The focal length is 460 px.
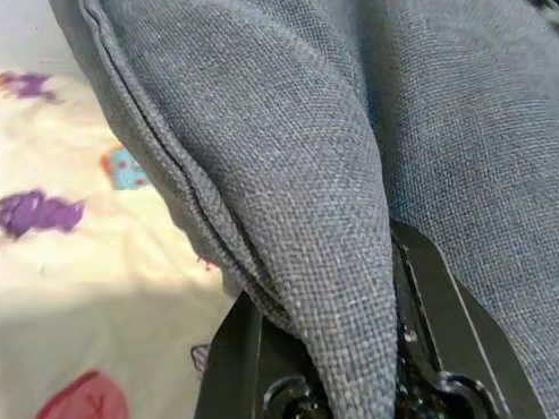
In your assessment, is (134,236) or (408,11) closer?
(408,11)

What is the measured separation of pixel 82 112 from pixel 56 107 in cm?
4.5

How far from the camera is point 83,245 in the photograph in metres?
0.54

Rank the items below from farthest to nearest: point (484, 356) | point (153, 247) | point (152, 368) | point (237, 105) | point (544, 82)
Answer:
point (153, 247)
point (152, 368)
point (544, 82)
point (237, 105)
point (484, 356)

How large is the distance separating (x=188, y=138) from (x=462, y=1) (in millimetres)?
93

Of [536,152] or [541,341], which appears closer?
[541,341]

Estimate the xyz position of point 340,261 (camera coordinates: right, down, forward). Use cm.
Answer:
(0.8, 0.7, 6.4)

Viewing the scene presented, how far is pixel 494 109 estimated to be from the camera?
108 millimetres

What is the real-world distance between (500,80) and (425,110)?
0.02 meters

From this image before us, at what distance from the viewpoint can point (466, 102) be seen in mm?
109

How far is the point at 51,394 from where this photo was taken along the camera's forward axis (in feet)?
1.28

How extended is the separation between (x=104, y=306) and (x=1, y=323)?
0.09 metres

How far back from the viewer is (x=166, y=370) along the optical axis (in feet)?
1.40

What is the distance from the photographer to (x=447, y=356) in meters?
0.06

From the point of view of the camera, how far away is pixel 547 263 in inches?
3.50

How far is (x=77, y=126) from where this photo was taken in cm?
79.3

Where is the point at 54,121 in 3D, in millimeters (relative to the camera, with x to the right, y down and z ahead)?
(-377, -148, 790)

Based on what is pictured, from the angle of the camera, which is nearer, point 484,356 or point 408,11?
point 484,356

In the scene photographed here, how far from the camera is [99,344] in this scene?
1.433ft

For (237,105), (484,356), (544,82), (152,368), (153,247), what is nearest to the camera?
(484,356)

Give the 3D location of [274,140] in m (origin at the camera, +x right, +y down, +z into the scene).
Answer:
(-0.001, -0.012, 0.078)

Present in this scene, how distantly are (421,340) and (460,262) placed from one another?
0.109ft

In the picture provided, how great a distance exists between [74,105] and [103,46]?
838 millimetres
